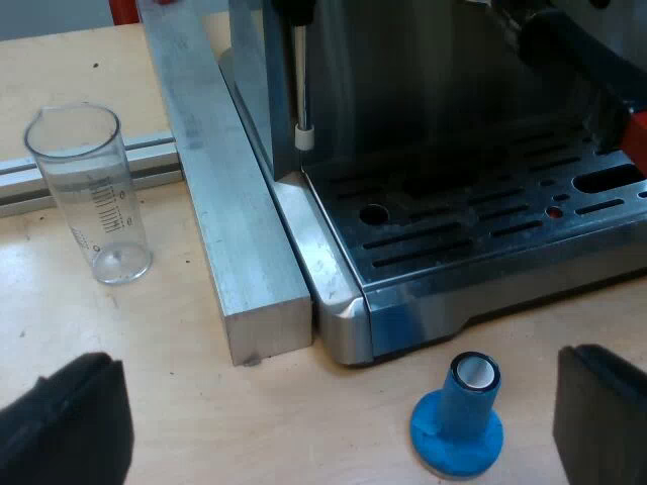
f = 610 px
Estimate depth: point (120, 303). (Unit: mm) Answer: Roughly 413 mm
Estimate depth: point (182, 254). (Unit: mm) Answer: Roughly 444 mm
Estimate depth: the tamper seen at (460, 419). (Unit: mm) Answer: Roughly 312 mm
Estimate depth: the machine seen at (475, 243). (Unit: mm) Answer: Roughly 376 mm
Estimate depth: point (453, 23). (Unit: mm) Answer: Roughly 375 mm
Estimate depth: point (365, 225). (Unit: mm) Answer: Roughly 384 mm
